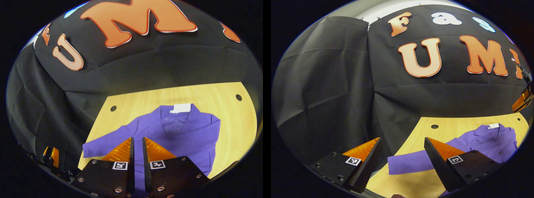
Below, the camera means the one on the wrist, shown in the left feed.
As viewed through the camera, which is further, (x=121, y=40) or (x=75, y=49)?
(x=75, y=49)

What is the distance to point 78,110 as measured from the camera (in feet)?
2.763

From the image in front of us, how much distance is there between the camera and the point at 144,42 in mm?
272

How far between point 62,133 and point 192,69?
123.4 cm

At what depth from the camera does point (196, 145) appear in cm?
22.2

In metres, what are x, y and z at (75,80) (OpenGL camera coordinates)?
(-0.424, 0.162, -0.563)

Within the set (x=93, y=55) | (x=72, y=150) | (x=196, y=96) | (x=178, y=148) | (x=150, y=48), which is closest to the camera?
(x=178, y=148)

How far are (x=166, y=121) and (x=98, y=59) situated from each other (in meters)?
0.483

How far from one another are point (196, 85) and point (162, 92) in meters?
0.244

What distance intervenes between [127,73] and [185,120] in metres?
0.397

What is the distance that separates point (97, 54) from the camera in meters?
0.354

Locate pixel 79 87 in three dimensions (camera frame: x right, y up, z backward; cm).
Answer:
(-44.1, 11.4, -64.9)

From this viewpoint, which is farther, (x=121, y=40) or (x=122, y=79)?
(x=122, y=79)

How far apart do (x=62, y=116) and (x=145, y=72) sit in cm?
87.7

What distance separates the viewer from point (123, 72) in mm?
460

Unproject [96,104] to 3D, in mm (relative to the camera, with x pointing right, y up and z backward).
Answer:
(-344, -58, -823)

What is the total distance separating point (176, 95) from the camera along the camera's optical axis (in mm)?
483

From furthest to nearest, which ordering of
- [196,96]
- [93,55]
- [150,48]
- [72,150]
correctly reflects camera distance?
[72,150] > [196,96] > [93,55] > [150,48]

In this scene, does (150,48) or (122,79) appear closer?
(150,48)

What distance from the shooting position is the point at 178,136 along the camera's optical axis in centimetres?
29.9

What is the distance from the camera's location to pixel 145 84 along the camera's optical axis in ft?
1.741

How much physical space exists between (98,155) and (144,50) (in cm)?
62.1

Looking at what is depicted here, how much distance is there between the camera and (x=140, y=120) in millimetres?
447
